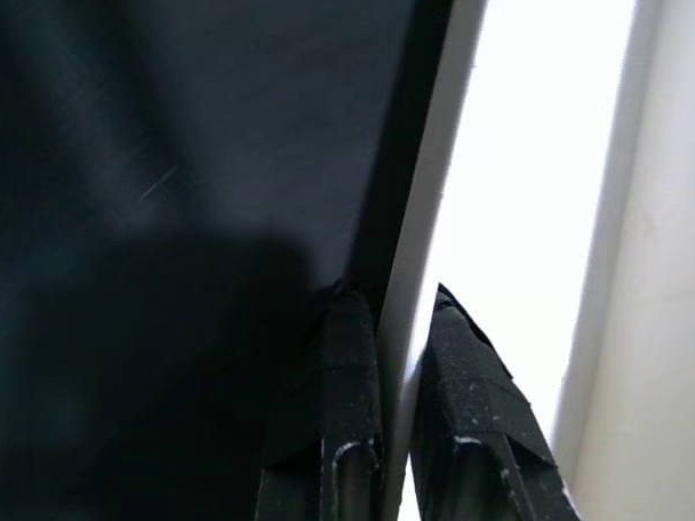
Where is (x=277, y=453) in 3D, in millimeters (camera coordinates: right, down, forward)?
(-9, 26, 62)

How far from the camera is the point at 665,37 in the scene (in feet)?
0.51

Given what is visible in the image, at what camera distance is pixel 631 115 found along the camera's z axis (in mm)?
153

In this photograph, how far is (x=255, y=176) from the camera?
0.11 m

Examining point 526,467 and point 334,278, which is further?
point 334,278

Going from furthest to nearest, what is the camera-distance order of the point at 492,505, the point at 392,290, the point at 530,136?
the point at 530,136
the point at 392,290
the point at 492,505

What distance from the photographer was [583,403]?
0.483 feet

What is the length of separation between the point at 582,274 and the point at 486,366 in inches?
3.66

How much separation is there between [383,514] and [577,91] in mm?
137

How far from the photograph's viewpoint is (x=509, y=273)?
0.14 m

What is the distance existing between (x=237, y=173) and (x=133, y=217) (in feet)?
0.08

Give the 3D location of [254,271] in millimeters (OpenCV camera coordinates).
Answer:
(-22, 3, 109)

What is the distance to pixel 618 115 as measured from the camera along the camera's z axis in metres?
0.15

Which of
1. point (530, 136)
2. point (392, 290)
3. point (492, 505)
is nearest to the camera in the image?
point (492, 505)

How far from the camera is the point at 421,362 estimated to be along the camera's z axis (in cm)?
7.2

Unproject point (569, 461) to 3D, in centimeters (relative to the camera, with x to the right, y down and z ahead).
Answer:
(7.0, 6.3, 14.7)

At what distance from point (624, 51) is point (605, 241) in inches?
2.53

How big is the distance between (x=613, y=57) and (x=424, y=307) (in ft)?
0.43

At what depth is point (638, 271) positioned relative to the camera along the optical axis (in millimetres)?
144

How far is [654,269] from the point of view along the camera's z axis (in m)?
0.14

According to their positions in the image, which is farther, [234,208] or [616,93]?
[616,93]

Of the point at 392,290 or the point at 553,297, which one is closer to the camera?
the point at 392,290
